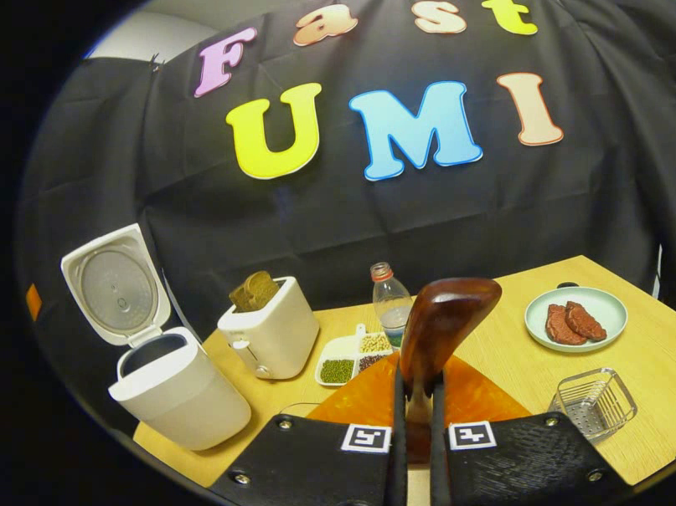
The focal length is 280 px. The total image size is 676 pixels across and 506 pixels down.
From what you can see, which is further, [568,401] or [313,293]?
[313,293]

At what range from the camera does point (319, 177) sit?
2.524ft

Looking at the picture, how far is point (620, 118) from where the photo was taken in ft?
1.206

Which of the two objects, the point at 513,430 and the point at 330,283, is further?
the point at 330,283

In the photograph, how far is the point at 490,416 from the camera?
0.067m

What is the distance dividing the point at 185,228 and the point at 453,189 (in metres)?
0.944

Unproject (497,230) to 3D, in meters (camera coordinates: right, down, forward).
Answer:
(0.458, -0.072, 0.675)

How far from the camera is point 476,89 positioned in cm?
57.6

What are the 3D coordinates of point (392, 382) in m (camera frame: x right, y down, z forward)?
(0.020, 0.065, 0.105)

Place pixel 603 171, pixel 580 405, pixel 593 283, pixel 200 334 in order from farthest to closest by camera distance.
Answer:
pixel 200 334 > pixel 603 171 > pixel 593 283 > pixel 580 405

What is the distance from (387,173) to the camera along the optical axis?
0.719 m

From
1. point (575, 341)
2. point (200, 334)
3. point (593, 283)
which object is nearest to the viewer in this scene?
point (575, 341)

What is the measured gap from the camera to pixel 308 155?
75.3cm

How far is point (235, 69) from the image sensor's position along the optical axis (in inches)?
27.38

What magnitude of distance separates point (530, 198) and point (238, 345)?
2.809 ft

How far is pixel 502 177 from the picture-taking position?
63.0 centimetres

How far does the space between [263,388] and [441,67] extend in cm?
106.6

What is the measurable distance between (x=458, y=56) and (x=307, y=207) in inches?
28.62

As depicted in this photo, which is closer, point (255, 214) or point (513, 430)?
point (513, 430)

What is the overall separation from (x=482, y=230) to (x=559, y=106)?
21.72 inches

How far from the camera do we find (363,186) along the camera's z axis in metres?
0.746

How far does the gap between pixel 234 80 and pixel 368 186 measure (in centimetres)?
67.4

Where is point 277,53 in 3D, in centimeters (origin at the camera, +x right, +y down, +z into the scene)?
(-28.3, -74.8, 66.5)
